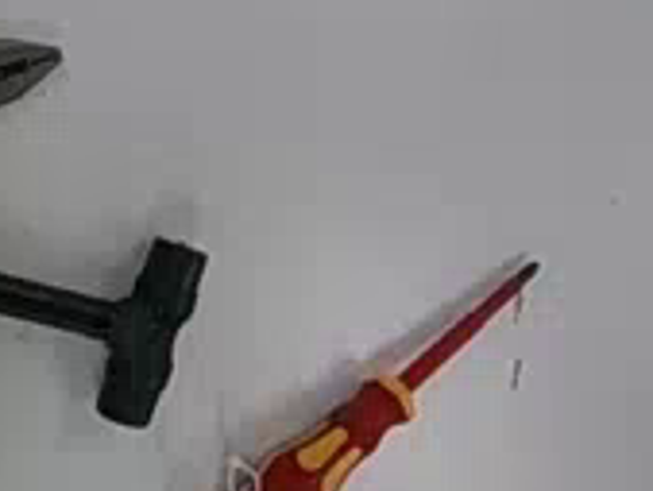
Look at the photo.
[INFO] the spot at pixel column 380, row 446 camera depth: 41.1cm.
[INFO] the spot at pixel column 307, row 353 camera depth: 37.3cm.
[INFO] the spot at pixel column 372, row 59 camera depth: 36.1cm.
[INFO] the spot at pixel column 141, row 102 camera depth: 30.1cm.
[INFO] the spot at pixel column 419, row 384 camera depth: 39.5cm.
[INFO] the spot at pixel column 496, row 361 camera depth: 44.6cm.
